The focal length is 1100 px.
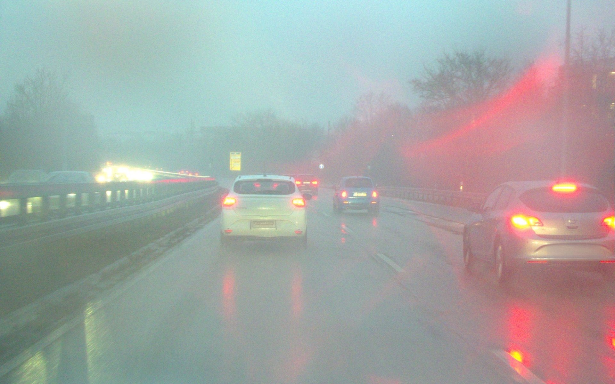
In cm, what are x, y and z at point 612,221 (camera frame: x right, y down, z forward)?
(397, 43, 1416)

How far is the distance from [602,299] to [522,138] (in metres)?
2.29

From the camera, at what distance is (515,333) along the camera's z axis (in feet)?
46.5

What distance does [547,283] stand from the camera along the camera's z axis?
14176mm

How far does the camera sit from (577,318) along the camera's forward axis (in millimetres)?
14119

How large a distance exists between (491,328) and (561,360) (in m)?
0.98

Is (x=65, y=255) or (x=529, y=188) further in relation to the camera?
(x=65, y=255)

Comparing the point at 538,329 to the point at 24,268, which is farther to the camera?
the point at 24,268

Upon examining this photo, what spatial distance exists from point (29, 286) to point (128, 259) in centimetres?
542

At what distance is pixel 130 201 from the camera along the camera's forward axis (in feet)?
80.9

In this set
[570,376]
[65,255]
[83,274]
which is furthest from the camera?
[65,255]

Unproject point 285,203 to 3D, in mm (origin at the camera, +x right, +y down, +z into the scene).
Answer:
(-365, 278, 20551)

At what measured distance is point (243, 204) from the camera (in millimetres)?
20574

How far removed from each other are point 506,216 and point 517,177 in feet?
1.79

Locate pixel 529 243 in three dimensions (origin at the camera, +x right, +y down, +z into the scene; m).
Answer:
(2.92, 0.72, 14.30)

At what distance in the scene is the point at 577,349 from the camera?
14111 millimetres

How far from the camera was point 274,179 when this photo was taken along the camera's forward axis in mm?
20738

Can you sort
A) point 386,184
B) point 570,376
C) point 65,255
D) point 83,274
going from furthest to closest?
1. point 386,184
2. point 65,255
3. point 83,274
4. point 570,376

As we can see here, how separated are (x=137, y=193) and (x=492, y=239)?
13311 millimetres

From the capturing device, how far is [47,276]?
47.8 ft

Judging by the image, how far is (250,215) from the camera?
67.5 feet

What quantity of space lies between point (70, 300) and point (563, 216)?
6327 mm
